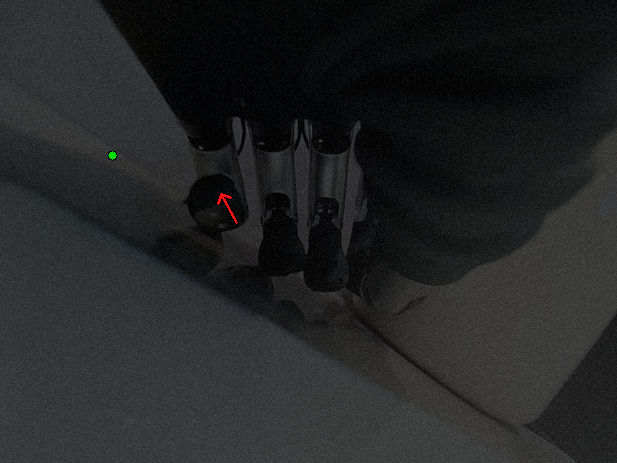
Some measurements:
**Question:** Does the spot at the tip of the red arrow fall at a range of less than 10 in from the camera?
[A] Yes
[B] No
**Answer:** A

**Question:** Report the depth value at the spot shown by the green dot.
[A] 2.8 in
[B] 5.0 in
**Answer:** B

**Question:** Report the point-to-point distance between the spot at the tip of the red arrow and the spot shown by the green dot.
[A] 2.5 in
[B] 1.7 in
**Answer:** A

